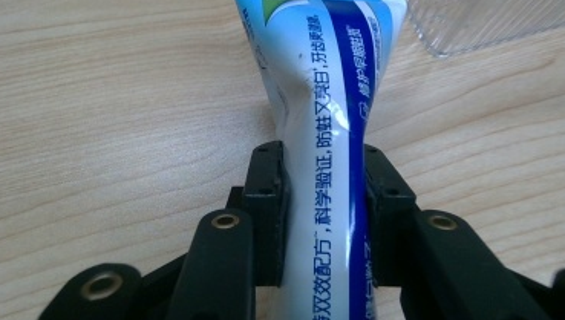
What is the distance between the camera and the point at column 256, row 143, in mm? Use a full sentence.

The point at column 256, row 143 lies at roughly 141 millimeters from the camera.

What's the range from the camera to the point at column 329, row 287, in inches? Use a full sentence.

In camera coordinates, the point at column 329, row 287 has a depth of 2.8 inches.

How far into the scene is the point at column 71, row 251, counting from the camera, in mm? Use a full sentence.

The point at column 71, row 251 has a depth from the camera of 128 millimeters.

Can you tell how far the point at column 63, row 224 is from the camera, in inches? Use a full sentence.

From the viewpoint of this photo, the point at column 63, row 224 is 5.2 inches away.

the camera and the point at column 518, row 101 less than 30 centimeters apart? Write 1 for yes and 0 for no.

1

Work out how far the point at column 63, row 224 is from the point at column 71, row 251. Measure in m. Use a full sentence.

The Euclidean distance from the point at column 63, row 224 to the point at column 71, row 251 measures 0.012 meters.

